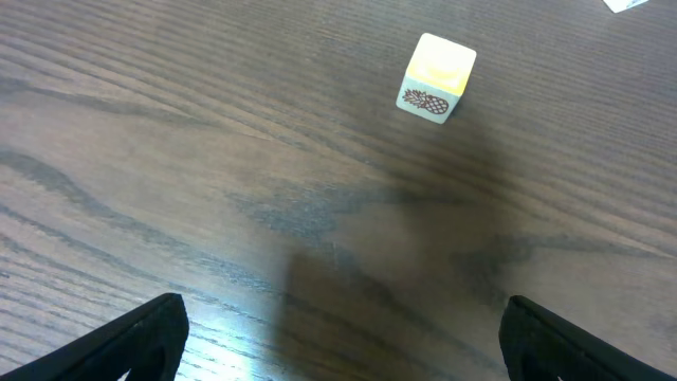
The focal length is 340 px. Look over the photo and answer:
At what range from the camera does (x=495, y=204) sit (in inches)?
7.18

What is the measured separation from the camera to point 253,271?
0.169m

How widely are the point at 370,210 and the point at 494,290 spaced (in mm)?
73

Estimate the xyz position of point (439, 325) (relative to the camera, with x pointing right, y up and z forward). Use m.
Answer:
(0.047, -0.064, 0.164)

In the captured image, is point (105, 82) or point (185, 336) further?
point (105, 82)

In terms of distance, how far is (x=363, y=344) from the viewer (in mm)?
161

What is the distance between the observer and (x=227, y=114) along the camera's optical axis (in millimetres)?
193

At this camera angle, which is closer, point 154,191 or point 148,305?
point 148,305

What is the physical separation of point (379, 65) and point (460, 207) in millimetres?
97

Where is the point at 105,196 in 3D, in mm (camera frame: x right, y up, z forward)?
(-123, -3, 178)

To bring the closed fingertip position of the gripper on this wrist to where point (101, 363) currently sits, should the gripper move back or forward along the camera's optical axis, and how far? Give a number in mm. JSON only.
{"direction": "back", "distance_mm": 32}

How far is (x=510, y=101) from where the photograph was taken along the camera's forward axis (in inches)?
7.93

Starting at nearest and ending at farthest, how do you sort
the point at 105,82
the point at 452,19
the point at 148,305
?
1. the point at 148,305
2. the point at 105,82
3. the point at 452,19

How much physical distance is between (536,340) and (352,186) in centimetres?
11.8

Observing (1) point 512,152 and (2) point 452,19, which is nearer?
(1) point 512,152

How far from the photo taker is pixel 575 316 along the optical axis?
167 millimetres

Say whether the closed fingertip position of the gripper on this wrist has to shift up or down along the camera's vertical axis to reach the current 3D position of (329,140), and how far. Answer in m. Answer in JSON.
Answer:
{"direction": "up", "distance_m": 0.062}

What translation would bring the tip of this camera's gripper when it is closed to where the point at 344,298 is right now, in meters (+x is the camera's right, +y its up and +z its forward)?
(0.002, -0.019, 0.071)

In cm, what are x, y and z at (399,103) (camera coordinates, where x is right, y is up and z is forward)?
(3.2, 4.9, 19.3)

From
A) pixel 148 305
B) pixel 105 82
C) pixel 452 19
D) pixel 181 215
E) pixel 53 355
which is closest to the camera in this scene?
pixel 53 355

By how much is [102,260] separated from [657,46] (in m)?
0.347

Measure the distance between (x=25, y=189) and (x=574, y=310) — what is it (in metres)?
0.287

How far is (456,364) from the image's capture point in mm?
159

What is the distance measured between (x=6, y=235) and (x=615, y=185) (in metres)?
0.321

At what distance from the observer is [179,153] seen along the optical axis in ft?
0.610

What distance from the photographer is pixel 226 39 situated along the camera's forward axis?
0.208 m

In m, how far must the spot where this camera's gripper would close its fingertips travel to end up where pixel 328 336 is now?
0.075
